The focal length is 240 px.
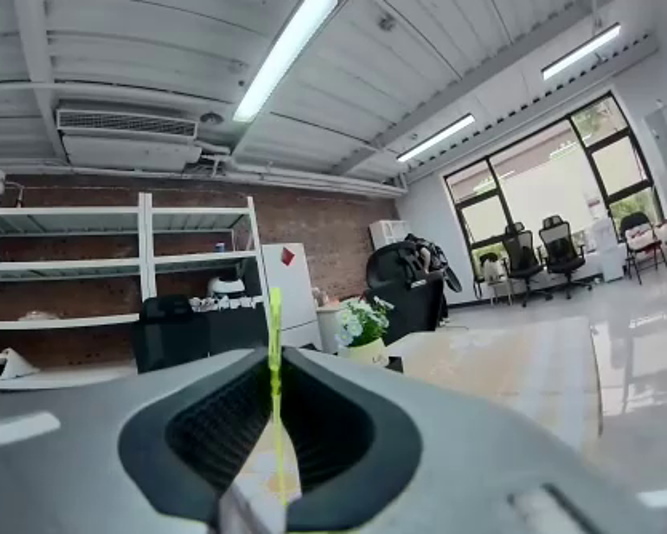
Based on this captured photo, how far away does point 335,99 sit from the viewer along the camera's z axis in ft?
7.391

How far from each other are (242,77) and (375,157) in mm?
2653

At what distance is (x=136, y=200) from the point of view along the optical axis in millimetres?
1938

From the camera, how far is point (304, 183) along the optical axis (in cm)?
329.2

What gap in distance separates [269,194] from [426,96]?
241.1 cm

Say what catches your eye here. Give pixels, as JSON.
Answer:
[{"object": "thin yellow-green star stick", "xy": [275, 349]}]

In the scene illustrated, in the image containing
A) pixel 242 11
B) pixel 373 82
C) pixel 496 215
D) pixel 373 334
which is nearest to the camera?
pixel 373 334

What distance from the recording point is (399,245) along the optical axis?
1078 mm

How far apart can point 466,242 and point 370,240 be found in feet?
6.347

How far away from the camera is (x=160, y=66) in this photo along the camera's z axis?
116.2cm

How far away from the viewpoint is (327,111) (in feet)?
7.893

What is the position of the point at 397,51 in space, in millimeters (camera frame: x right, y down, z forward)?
(709, -1952, 1757)

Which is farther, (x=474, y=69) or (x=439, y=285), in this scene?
(x=474, y=69)

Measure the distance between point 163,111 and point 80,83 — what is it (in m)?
0.833

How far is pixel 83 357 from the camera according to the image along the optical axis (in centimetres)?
142.1

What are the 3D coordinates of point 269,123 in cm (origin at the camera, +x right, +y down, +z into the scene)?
(-67.2, -161.4, 234.7)

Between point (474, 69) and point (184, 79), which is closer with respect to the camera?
point (184, 79)

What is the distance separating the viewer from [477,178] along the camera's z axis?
421.9 cm
